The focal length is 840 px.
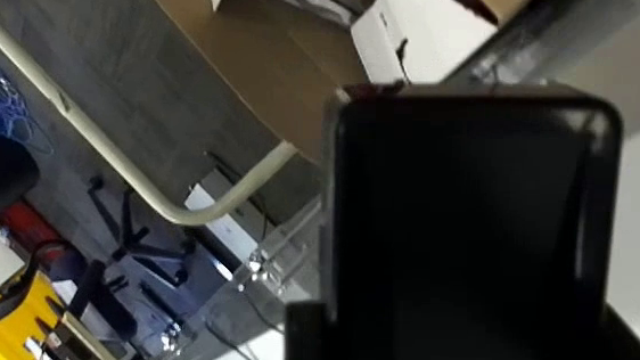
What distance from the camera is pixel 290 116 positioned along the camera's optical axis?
140.0 cm

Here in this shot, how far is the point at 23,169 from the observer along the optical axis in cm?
421.6

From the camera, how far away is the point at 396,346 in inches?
5.81

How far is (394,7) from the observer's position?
4.009 feet

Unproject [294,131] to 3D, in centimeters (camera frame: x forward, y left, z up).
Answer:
(139.6, 4.3, 7.9)

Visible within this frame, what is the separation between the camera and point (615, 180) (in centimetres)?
14.2

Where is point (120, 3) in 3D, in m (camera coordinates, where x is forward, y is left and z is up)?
(2.571, 0.606, 0.529)

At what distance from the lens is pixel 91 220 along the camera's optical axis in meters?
4.207

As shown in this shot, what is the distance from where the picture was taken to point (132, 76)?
2818 millimetres

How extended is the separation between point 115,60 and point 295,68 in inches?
61.73

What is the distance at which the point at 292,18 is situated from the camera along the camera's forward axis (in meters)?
1.435

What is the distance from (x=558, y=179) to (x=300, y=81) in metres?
1.290

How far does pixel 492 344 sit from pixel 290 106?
4.159 feet

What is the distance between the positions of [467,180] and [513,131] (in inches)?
0.42

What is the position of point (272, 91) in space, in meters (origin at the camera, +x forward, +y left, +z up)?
(1.401, 0.079, 0.144)

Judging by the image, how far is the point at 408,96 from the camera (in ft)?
0.457

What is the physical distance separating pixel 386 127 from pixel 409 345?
0.130 feet
